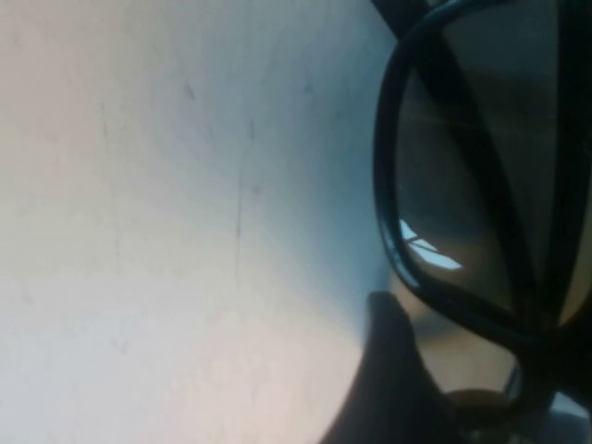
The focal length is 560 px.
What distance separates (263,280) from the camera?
128 millimetres

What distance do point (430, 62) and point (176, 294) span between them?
7.4 cm

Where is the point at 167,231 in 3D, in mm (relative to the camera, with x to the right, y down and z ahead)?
(-28, -1, 124)

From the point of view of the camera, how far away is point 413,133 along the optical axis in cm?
11.2

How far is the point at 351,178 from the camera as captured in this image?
119 millimetres

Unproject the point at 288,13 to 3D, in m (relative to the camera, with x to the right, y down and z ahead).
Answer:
(-0.001, -0.044, 0.112)

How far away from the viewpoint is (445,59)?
0.11 m

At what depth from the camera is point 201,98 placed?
11.6 cm

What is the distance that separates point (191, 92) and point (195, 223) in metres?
0.03

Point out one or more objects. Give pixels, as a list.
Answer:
- glasses (482, 186)

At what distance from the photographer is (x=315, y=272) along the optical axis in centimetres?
13.1

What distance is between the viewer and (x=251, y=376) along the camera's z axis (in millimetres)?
140

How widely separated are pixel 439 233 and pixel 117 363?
0.268ft

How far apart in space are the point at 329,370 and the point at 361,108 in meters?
0.07

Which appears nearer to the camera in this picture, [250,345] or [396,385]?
[396,385]

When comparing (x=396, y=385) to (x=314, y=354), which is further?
(x=314, y=354)

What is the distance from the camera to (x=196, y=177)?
0.392ft
